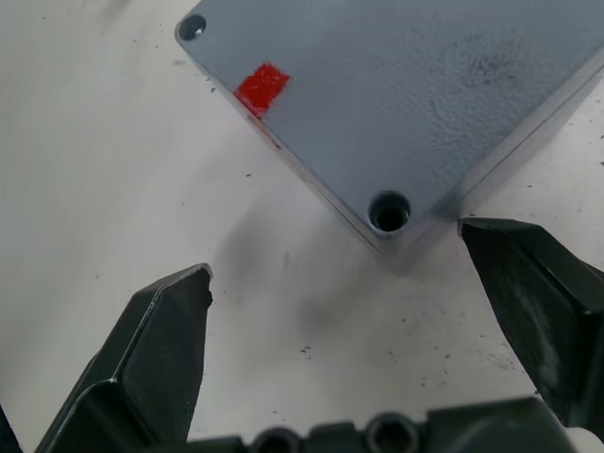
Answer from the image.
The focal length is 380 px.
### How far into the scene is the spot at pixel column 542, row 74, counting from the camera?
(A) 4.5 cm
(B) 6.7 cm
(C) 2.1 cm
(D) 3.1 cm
(B) 6.7 cm

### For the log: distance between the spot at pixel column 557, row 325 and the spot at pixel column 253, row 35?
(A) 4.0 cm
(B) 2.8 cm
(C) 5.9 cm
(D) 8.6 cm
(D) 8.6 cm

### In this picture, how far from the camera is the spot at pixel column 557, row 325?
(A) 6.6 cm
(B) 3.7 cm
(A) 6.6 cm

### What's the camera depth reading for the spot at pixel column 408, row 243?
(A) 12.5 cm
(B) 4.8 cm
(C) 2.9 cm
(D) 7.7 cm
(D) 7.7 cm

